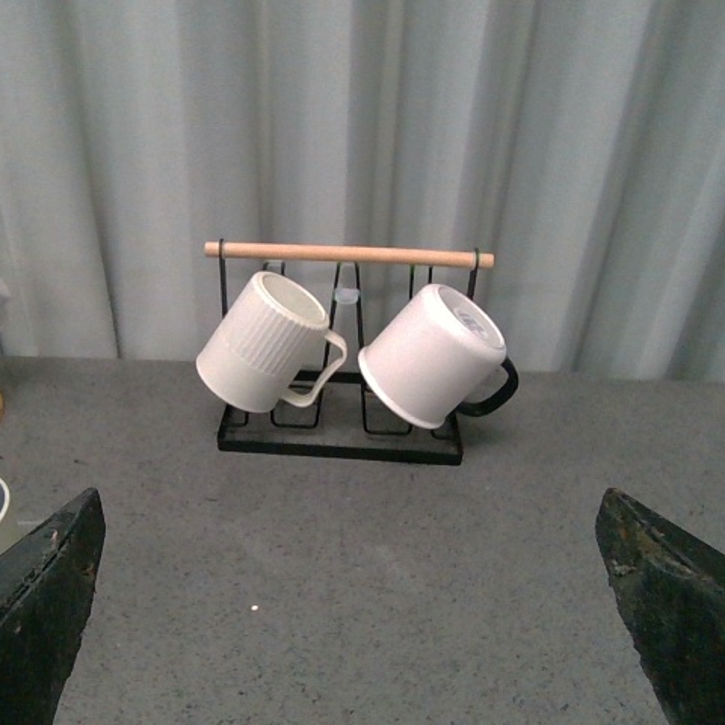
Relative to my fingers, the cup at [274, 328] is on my left.
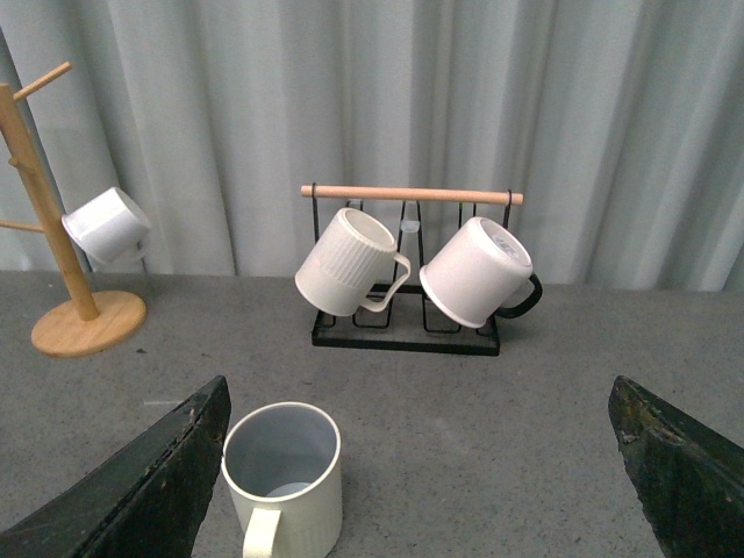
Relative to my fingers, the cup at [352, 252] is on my left.
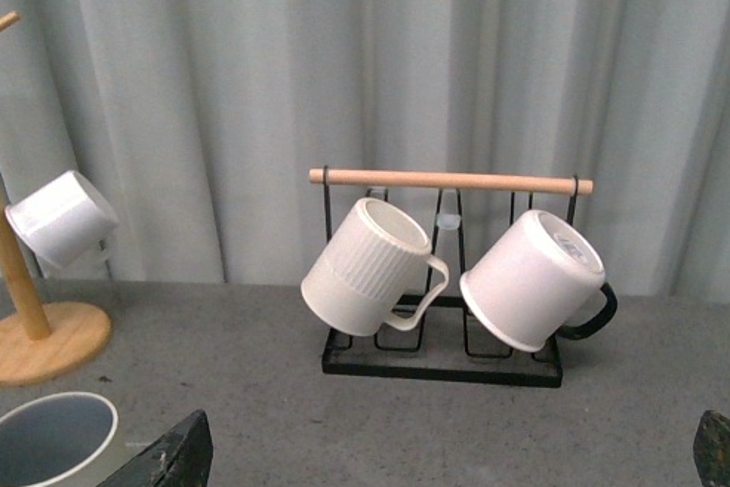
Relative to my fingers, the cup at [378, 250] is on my left.
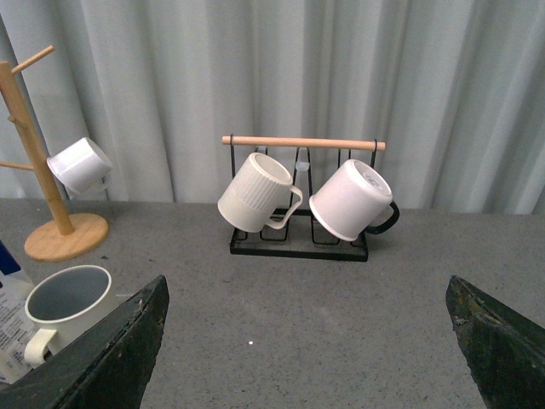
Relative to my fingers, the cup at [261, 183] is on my left.
